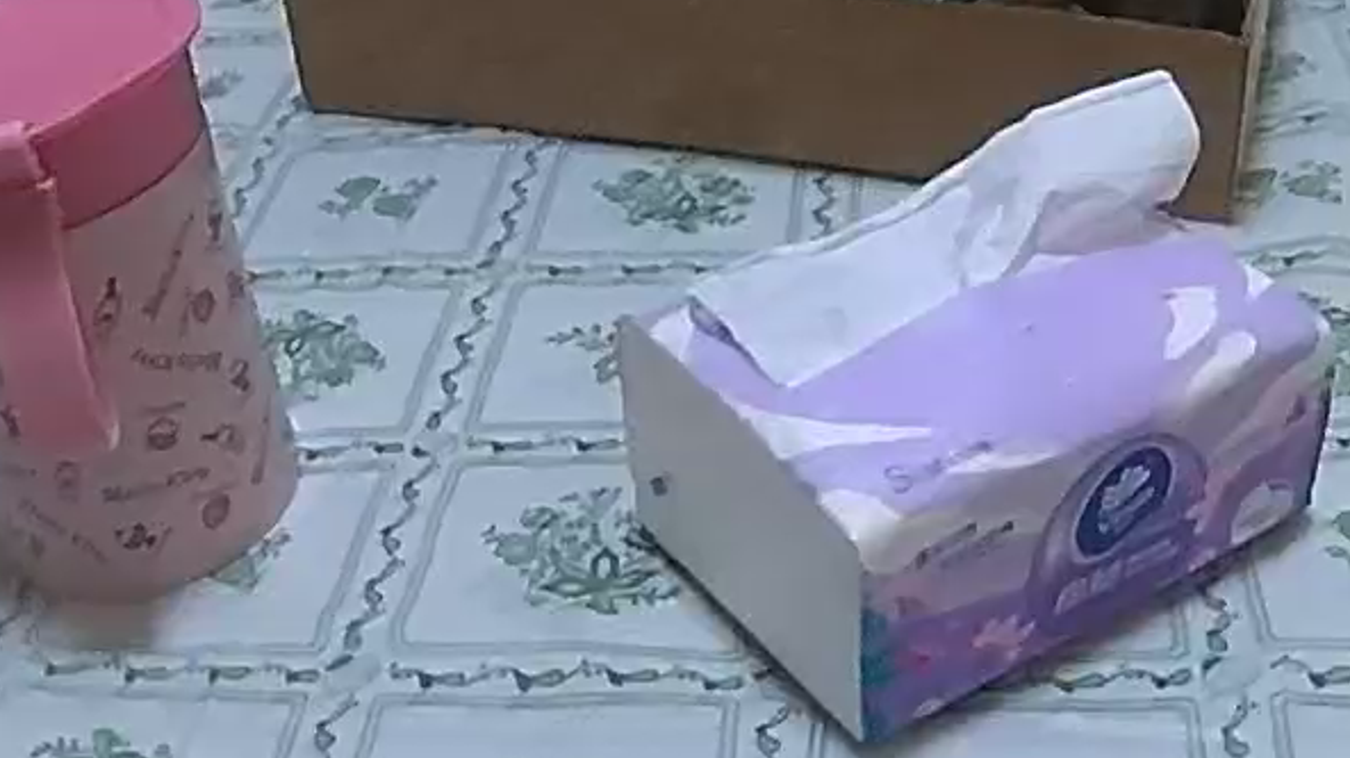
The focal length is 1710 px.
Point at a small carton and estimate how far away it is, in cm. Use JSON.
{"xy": [932, 445], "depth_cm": 33.6}
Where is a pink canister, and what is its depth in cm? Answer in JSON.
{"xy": [35, 135], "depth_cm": 33.4}
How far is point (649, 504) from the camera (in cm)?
40.8
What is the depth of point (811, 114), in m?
0.537
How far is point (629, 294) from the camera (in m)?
0.507
